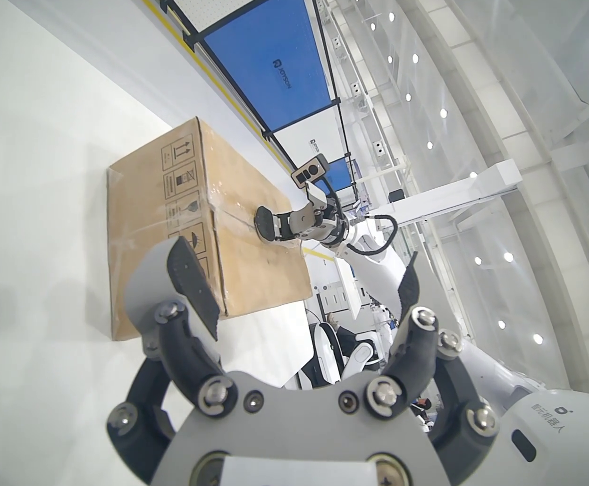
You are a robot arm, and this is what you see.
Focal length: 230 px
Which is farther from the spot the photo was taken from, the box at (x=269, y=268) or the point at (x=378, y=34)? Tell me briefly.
Looks like the point at (x=378, y=34).
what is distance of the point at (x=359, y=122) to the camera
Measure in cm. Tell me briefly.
Its depth is about 601 centimetres.
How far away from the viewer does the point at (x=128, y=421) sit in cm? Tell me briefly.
It's 6 centimetres away.
